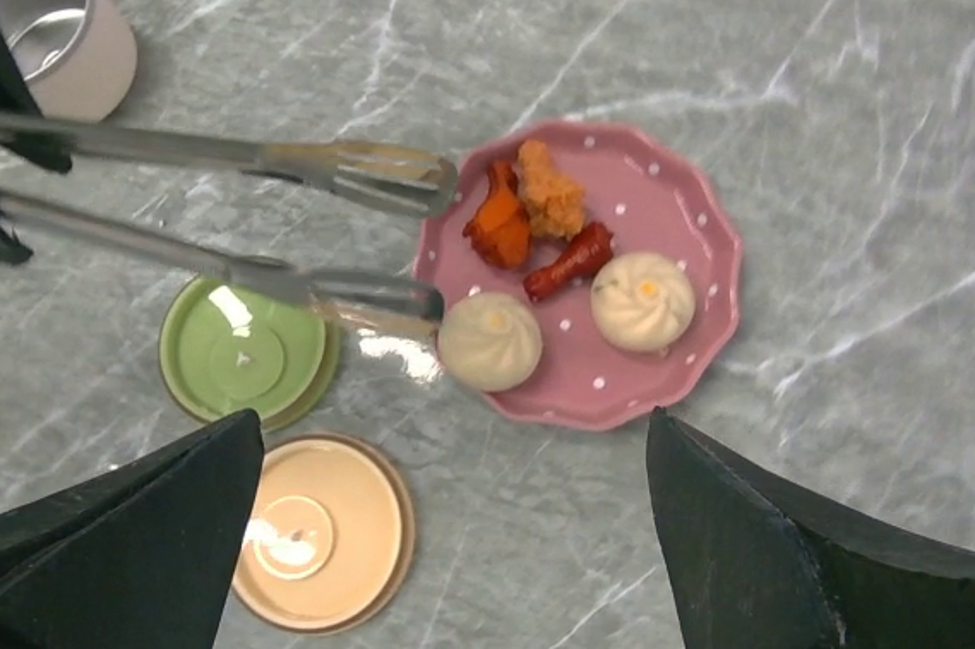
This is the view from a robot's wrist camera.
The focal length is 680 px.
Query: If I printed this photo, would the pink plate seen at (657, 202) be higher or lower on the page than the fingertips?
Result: higher
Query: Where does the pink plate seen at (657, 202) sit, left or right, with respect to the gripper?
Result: right
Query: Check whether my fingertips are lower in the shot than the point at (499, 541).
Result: no
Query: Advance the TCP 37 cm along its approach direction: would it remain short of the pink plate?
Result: no
